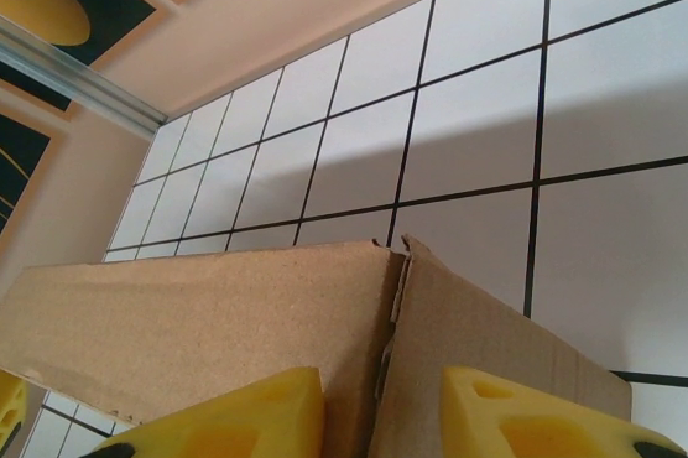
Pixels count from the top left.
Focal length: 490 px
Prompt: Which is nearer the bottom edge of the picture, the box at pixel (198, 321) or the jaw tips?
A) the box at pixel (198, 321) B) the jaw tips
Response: B

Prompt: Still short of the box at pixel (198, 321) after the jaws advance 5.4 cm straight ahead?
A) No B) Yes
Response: A

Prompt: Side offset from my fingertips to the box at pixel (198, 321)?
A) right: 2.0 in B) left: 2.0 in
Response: B

